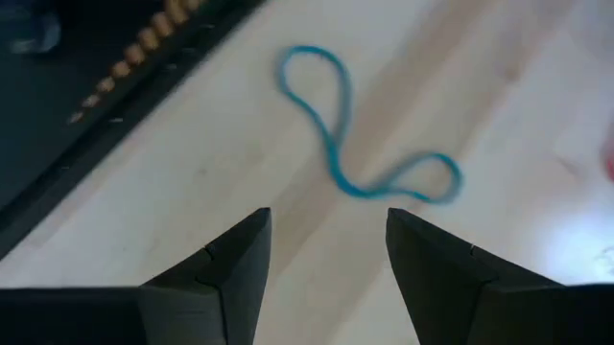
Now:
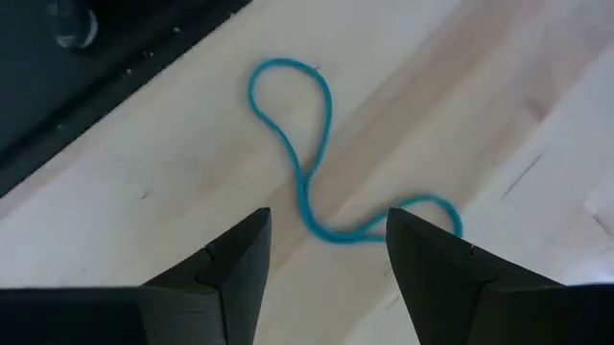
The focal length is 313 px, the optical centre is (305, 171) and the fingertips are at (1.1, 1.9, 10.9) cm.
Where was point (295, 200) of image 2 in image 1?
[326, 165]
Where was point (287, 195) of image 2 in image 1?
[319, 162]
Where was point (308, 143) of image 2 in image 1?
[333, 116]
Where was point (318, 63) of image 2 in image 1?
[335, 49]
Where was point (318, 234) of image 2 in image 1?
[347, 191]
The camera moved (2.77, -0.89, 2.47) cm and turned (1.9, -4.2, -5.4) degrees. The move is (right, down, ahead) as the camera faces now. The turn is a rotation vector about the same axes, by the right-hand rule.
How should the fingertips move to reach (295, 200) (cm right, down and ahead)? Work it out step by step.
Match in image 1: (326, 165)
Lens distortion: small
Corrected for the turn = (326, 165) rotated by (-1.9, 4.2, 5.4) degrees = (349, 178)
Disparity in x = 349 − 295 = 54 px
Pixels from centre = 349 − 305 = 44 px
Depth = (focal length × move right − pixels from centre × move ahead) ÷ disparity = (313 × 2.77 − 44 × 2.47) ÷ 54 = (867.01 − 108.68) ÷ 54 = 758.33 ÷ 54 = 14.0 cm
Right of the camera = (x − centre x) × depth ÷ focal length = (295 − 305) × 14.0 ÷ 313 = -0.4 cm
Down from the camera = (y − centre y) × depth ÷ focal length = (200 − 171) × 14.0 ÷ 313 = 1.3 cm
Offset = (right, down, depth) − fingertips = (-0.4, 1.3, 14.0) − (1.1, 1.9, 10.9) = (-1.5, -0.6, 3.1) cm
Would the fingertips close on that exact spot? no
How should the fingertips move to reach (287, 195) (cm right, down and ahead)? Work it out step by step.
Match in image 1: (319, 162)
Lens distortion: small
Corrected for the turn = (319, 162) rotated by (-1.9, 4.2, 5.4) degrees = (342, 175)
Disparity in x = 342 − 287 = 55 px
Pixels from centre = 342 − 305 = 37 px
Depth = (focal length × move right − pixels from centre × move ahead) ÷ disparity = (313 × 2.77 − 37 × 2.47) ÷ 55 = (867.01 − 91.39) ÷ 55 = 775.62 ÷ 55 = 14.1 cm
Right of the camera = (x − centre x) × depth ÷ focal length = (287 − 305) × 14.1 ÷ 313 = -0.8 cm
Down from the camera = (y − centre y) × depth ÷ focal length = (195 − 171) × 14.1 ÷ 313 = 1.1 cm
Offset = (right, down, depth) − fingertips = (-0.8, 1.1, 14.1) − (1.1, 1.9, 10.9) = (-1.9, -0.8, 3.2) cm
Would the fingertips close on that exact spot? no
